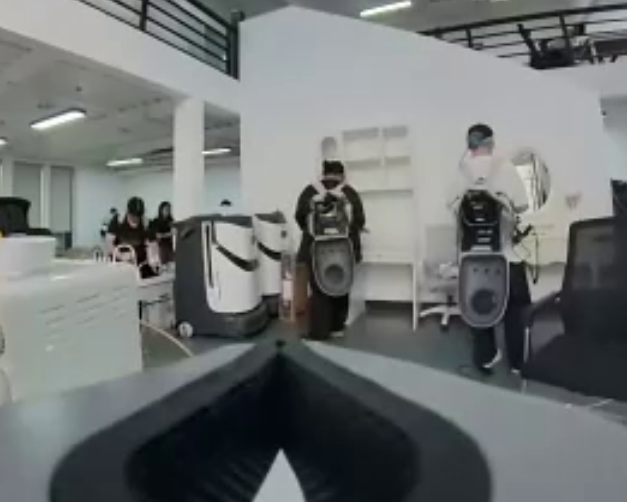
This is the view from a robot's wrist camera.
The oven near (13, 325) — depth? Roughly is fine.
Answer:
1 foot
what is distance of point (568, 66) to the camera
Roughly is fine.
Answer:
12 feet
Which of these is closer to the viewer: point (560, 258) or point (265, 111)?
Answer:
point (560, 258)
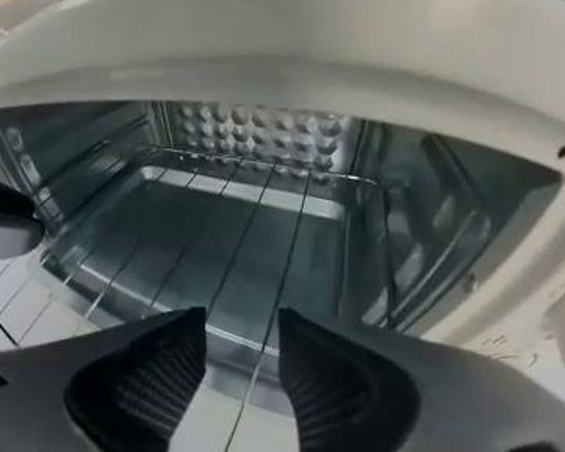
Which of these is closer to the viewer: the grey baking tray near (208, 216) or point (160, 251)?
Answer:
point (160, 251)
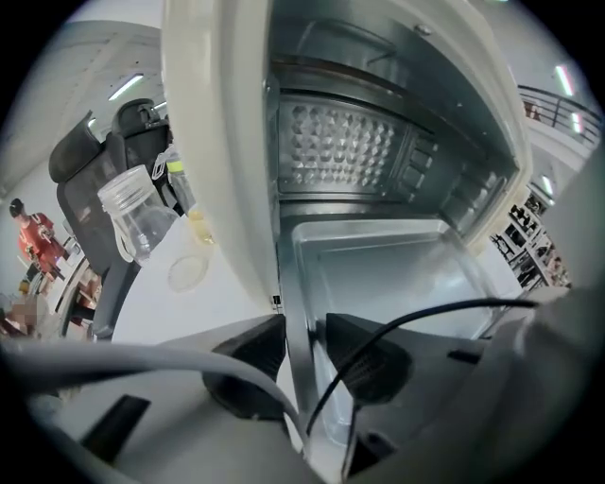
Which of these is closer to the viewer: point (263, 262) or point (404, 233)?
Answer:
point (263, 262)
